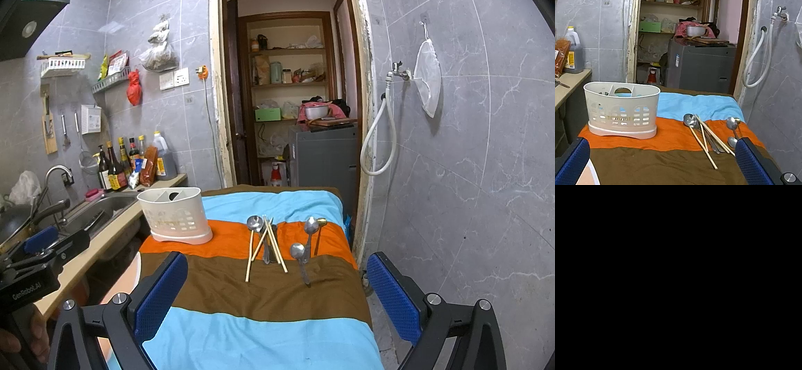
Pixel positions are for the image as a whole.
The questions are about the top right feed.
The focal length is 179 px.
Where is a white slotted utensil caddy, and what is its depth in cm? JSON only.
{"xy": [622, 112], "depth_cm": 41.5}
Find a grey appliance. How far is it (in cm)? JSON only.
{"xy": [700, 64], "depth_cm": 140.5}
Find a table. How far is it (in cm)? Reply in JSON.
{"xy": [660, 183], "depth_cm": 31.6}
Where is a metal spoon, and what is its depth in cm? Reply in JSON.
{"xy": [690, 121], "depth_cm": 53.6}
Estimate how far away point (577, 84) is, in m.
0.765
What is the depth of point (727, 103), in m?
0.662
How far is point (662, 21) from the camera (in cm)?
218.0
